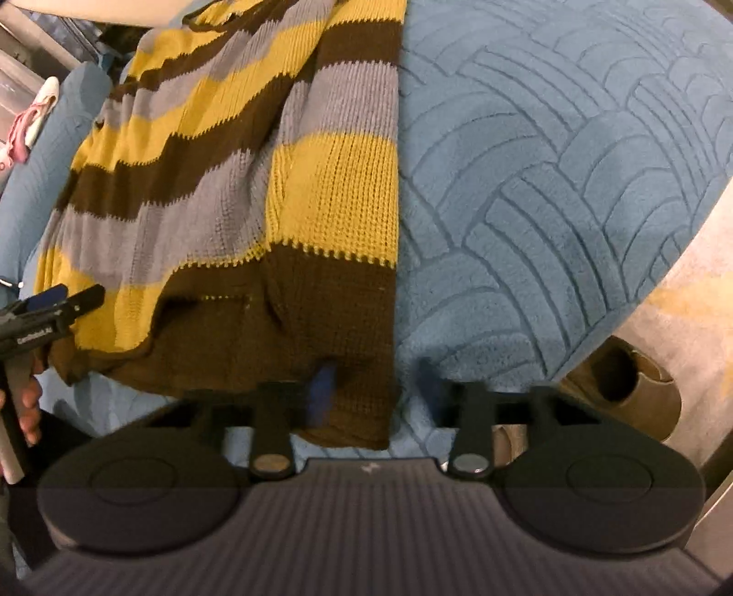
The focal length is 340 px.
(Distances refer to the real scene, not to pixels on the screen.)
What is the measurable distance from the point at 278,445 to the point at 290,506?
0.063ft

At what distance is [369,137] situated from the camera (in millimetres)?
128

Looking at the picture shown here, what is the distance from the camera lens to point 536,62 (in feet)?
0.42

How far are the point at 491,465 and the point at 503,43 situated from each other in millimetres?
201

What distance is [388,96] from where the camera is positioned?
0.14 metres

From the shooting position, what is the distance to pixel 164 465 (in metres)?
0.06

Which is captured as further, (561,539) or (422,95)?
(422,95)

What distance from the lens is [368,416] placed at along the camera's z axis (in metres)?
0.13

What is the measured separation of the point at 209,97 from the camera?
0.21 meters

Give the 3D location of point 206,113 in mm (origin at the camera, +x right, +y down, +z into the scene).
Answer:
(-127, -148, 205)

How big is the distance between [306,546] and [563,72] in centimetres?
20.4

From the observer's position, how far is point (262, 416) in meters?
0.08

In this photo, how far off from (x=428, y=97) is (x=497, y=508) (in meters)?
0.17

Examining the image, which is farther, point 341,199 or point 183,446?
point 341,199

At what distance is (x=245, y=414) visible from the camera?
0.275 ft

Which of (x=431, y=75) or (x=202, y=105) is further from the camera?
(x=202, y=105)

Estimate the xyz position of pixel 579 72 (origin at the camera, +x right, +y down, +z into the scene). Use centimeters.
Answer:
(10.4, -12.0, 11.8)

